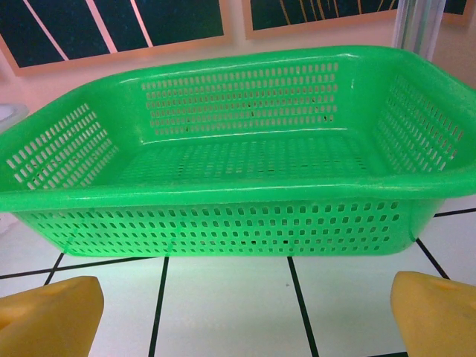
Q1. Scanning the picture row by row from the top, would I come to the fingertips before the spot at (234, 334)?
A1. Yes.

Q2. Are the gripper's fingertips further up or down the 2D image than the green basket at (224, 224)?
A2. Down.

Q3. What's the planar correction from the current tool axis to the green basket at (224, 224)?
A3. Left: 1.1 centimetres, down: 3.6 centimetres.

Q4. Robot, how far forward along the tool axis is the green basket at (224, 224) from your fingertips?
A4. 8.8 centimetres.

